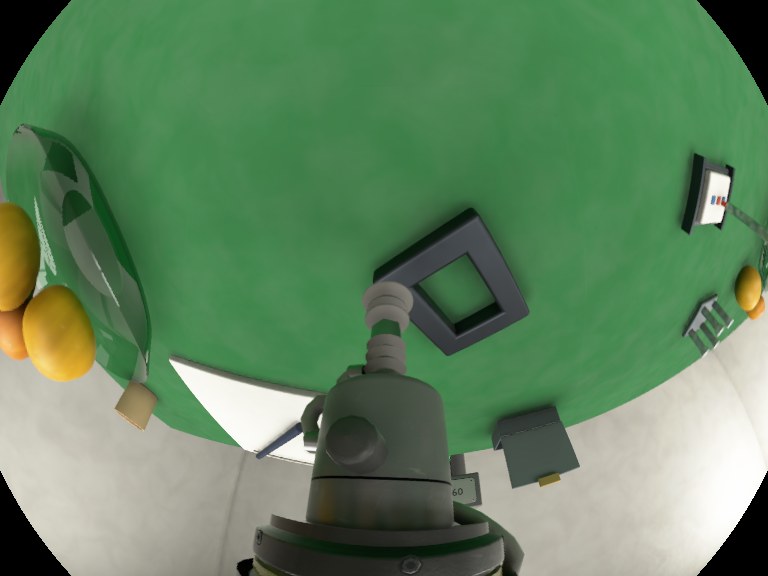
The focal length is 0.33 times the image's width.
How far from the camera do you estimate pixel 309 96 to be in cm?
10.9

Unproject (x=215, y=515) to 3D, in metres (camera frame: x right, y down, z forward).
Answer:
(-2.129, 2.874, 1.798)

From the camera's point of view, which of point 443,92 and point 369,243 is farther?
point 369,243

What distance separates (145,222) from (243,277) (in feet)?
0.374

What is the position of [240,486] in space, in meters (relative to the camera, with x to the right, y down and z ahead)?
(-1.967, 2.722, 2.372)

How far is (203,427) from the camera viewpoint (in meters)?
0.471

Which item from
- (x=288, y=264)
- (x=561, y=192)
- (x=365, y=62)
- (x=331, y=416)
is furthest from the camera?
(x=288, y=264)

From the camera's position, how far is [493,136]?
0.390ft

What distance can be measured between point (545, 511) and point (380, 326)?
317.9 cm

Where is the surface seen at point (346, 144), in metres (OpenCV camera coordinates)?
(-0.021, -0.080, 0.127)

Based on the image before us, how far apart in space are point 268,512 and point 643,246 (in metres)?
3.811

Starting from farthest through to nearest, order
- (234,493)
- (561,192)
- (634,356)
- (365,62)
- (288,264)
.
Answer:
(234,493) → (634,356) → (288,264) → (561,192) → (365,62)

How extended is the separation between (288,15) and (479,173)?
14.8 centimetres

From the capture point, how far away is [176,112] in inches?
4.03

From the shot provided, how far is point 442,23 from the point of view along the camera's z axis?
3.16 inches

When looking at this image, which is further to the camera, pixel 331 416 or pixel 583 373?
pixel 583 373

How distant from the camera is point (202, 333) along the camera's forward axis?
0.760 feet

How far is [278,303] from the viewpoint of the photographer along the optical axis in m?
0.199

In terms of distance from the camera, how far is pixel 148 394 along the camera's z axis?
0.373 metres

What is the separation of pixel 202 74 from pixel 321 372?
0.923 ft

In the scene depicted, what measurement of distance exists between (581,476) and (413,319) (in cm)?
332.0

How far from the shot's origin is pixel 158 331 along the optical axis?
0.240 m
